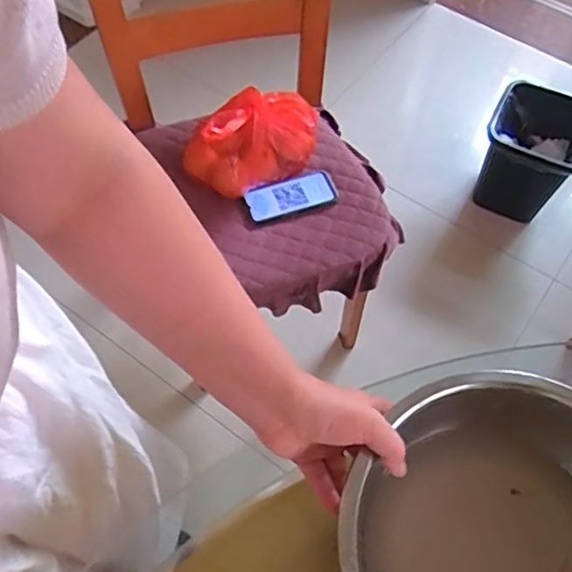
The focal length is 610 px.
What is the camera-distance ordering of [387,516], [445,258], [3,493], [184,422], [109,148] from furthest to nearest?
[445,258]
[184,422]
[387,516]
[3,493]
[109,148]

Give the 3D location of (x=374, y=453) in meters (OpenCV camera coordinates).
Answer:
(0.065, 0.122, 0.441)

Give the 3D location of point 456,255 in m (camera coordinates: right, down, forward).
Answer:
(0.491, -0.087, 1.748)

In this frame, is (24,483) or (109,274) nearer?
(109,274)

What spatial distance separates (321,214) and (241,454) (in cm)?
55.2

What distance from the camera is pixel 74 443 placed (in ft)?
1.882

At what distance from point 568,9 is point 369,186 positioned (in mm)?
1463

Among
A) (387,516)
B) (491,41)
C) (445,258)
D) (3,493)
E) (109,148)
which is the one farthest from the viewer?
(491,41)

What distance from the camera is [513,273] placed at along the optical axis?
1.630 meters

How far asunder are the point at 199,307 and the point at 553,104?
138.5cm

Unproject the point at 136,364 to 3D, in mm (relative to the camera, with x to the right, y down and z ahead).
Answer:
(-337, 176, 1364)

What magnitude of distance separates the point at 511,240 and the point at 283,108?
827 mm

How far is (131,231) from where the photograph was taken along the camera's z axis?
376 mm

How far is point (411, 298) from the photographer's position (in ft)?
6.315

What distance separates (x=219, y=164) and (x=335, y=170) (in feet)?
0.709

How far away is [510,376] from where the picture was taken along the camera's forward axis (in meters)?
0.485

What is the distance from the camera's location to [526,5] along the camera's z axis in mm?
2109

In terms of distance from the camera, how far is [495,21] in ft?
6.737

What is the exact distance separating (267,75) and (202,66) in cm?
23.0

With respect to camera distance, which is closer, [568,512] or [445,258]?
[568,512]

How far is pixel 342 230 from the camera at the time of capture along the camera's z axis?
3.473 ft

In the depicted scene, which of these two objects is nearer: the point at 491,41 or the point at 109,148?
the point at 109,148

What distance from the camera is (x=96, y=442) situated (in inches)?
24.18
